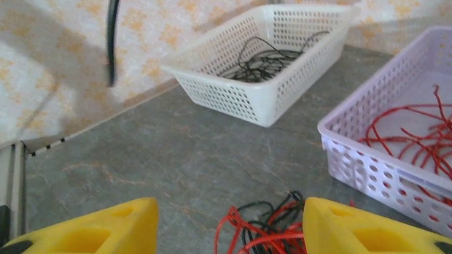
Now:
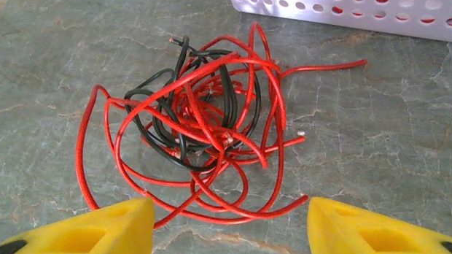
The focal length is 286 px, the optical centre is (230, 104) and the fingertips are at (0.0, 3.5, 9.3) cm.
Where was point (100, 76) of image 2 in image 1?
[210, 185]
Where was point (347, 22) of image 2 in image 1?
[424, 221]
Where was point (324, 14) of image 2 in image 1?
[404, 208]
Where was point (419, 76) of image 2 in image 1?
out of view
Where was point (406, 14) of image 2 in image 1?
out of view
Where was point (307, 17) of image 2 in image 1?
[389, 204]
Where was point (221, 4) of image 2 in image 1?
[318, 165]
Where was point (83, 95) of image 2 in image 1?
[193, 196]
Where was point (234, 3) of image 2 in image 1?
[330, 170]
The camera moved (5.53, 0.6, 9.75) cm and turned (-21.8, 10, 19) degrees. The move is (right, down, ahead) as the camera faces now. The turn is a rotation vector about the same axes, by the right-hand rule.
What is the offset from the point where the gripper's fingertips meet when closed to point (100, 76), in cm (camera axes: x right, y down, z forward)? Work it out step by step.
In image 1: (210, 185)
Lens distortion: small
Corrected for the turn = (210, 185) rotated by (21.8, -10, -19) degrees = (170, 87)
Parallax in x = 170 - 100 = 70 px
Pixels from centre = 170 - 230 = -60 px
Depth = (focal length · move right - pixels from centre · move ahead) / parallax = (286 · 5.53 - (-60) · 9.75) / 70 = (1581.58 - (-585)) / 70 = 2166.58 / 70 = 31.0 cm
Right of the camera ≈ -14.2 cm
Down from the camera ≈ -3.0 cm
Offset = (right, down, depth) - fingertips = (-14.2, -3.0, 31.0) - (0.0, 3.5, 9.3) = (-14.2, -6.5, 21.7) cm
Between the fingers? no
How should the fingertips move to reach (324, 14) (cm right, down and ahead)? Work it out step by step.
In image 1: (404, 208)
Lens distortion: small
Corrected for the turn = (404, 208) rotated by (21.8, -10, -19) degrees = (343, 46)
Parallax in y = 46 - 14 = 32 px
Pixels from centre = 46 - 104 = -58 px
Depth = (focal length · move down - pixels from centre · move ahead) / parallax = (286 · 0.6 - (-58) · 9.75) / 32 = (171.6 - (-565.5)) / 32 = 737.1 / 32 = 23.0 cm
Right of the camera = (x - centre x) · depth / focal length = (324 - 230) · 23.0 / 286 = 7.6 cm
Down from the camera = (y - centre y) · depth / focal length = (14 - 104) · 23.0 / 286 = -7.2 cm
Offset = (right, down, depth) - fingertips = (7.6, -7.2, 23.0) - (0.0, 3.5, 9.3) = (7.6, -10.7, 13.7) cm
Between the fingers? no
